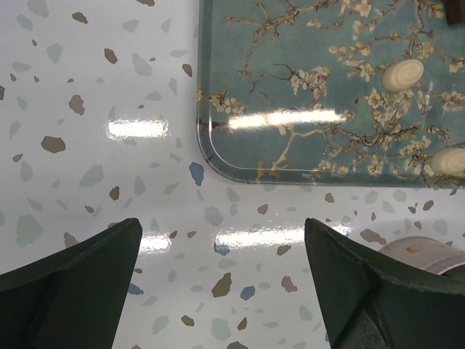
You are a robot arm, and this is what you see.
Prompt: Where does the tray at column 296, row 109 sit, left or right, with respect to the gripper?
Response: Right, I think.

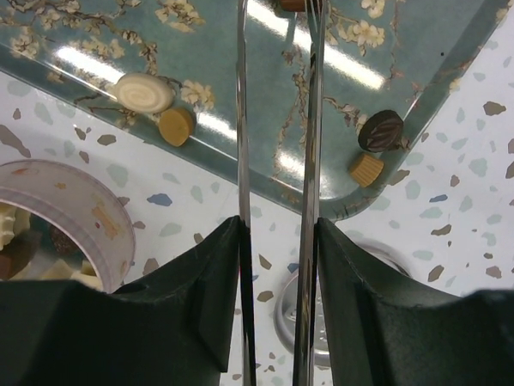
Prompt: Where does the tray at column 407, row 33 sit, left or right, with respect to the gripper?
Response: Right, I think.

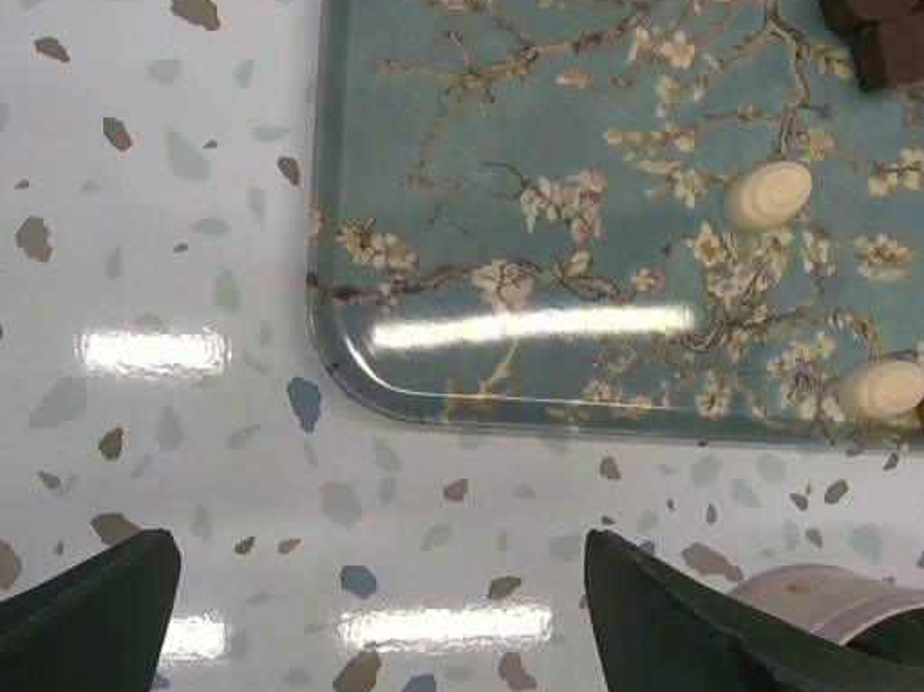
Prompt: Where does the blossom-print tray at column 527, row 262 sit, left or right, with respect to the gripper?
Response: Right, I think.

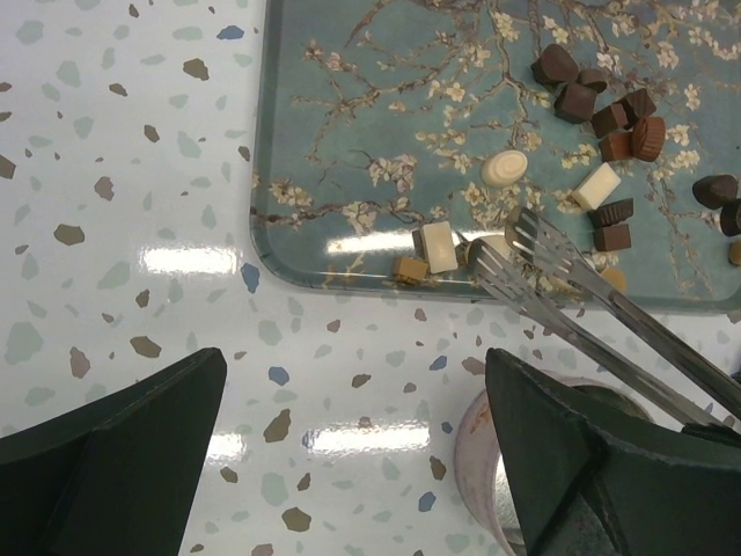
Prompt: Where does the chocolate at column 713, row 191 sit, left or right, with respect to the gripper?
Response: Right, I think.

